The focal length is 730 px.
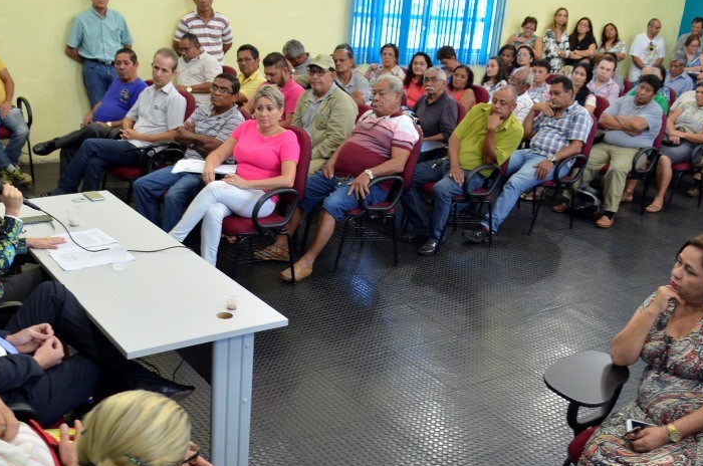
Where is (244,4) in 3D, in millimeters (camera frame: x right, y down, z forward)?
(-1104, -2344, 7606)

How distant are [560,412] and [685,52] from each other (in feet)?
27.2

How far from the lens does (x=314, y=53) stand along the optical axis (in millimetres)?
8303

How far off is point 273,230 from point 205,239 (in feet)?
1.30

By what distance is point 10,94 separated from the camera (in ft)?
20.9

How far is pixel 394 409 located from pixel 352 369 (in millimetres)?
389

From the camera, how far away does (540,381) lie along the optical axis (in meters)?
3.58

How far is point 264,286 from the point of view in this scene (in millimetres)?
4388

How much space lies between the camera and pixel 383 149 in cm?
483

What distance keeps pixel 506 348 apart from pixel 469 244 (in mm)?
1616

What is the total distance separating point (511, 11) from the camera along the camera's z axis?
971cm

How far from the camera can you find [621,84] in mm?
10027

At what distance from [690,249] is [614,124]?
452 cm

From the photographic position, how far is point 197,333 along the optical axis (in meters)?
2.25

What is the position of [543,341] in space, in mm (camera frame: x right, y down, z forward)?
(1047, 596, 3986)

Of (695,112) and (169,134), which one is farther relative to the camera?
(695,112)

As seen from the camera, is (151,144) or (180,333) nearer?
(180,333)

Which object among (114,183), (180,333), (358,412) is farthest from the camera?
(114,183)

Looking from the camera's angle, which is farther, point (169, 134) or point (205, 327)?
point (169, 134)

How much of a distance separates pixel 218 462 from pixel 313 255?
225 centimetres

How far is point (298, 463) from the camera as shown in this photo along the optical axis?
2.77 m

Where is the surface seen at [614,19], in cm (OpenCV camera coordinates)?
(377, -306, 1081)

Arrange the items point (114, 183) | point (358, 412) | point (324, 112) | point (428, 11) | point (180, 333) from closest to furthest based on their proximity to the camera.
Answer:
point (180, 333), point (358, 412), point (324, 112), point (114, 183), point (428, 11)
